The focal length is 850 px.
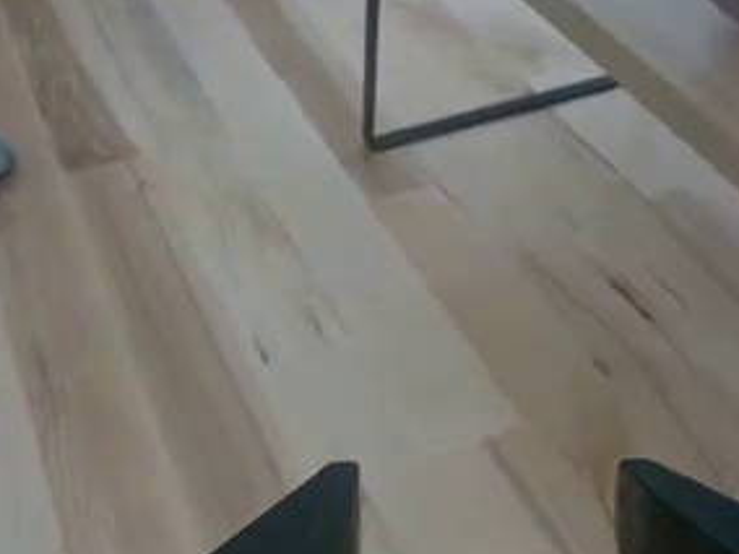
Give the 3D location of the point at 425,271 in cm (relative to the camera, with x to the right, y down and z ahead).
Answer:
(2.6, -0.2, 39.4)

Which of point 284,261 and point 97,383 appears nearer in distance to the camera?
point 97,383

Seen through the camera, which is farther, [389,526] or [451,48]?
[451,48]

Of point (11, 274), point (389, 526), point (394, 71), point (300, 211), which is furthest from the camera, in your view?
point (394, 71)

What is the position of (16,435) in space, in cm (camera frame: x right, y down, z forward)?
(-13.6, 6.2, 32.8)

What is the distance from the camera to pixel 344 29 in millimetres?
551

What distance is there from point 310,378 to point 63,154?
0.664 feet

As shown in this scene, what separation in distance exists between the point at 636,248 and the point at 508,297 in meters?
0.074

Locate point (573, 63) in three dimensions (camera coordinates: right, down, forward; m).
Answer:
(0.126, -0.130, 0.526)

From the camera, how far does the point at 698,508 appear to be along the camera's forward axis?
8.4cm

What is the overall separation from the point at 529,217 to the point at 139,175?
0.200 meters

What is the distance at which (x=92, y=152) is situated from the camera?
457 millimetres

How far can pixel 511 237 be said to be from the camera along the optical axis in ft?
1.353

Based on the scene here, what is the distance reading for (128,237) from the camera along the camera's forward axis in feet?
1.345

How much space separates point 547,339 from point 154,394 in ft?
0.546

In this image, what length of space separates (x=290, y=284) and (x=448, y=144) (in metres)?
0.134

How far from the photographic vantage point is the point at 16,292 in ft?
1.259

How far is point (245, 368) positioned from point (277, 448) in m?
0.043

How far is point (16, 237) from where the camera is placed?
16.12 inches

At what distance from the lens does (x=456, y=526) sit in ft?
0.985

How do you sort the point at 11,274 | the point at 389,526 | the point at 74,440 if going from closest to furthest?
1. the point at 389,526
2. the point at 74,440
3. the point at 11,274

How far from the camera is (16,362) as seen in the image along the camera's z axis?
0.354 meters

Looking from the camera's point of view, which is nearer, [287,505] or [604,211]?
[287,505]
